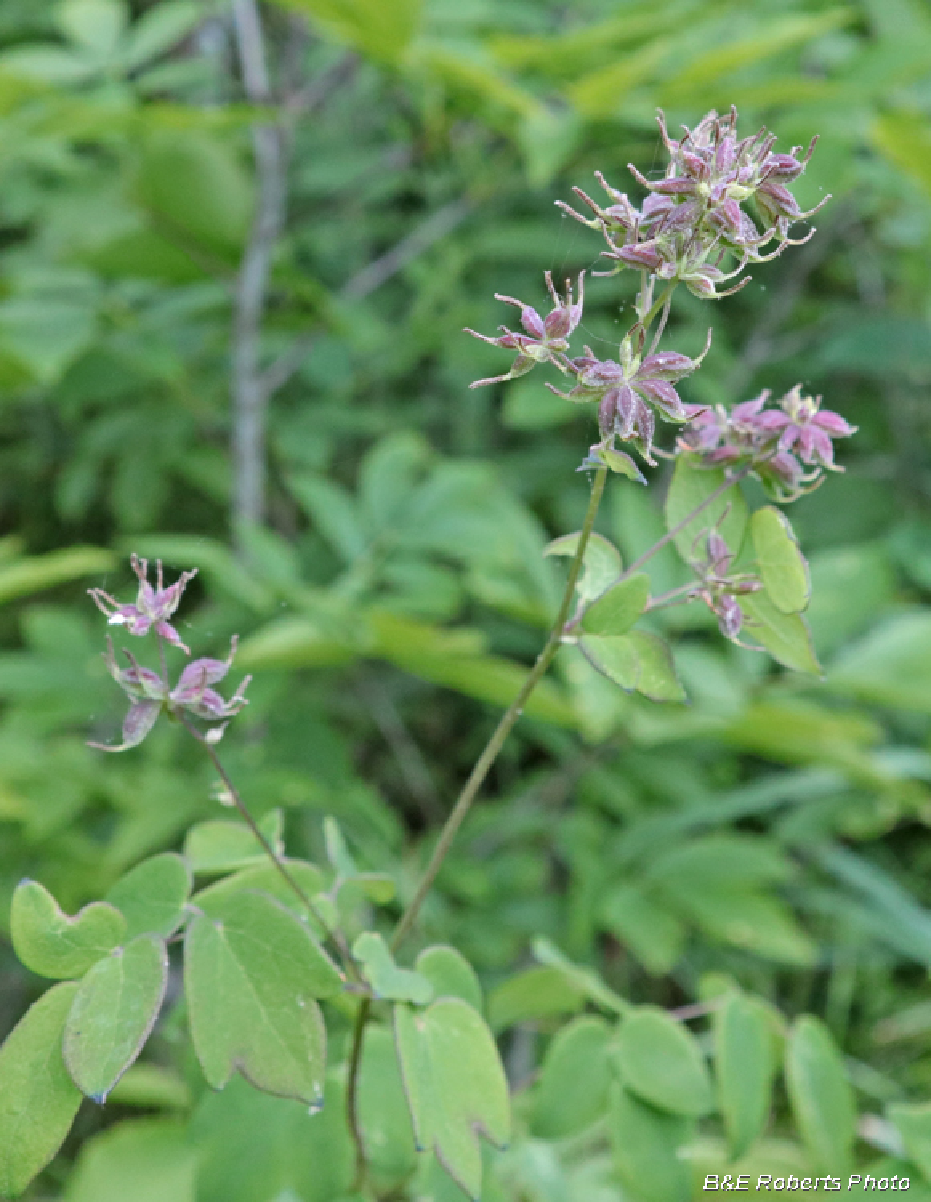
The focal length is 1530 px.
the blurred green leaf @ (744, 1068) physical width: 1 cm
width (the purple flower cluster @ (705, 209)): 3 cm
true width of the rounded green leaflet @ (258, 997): 2 cm
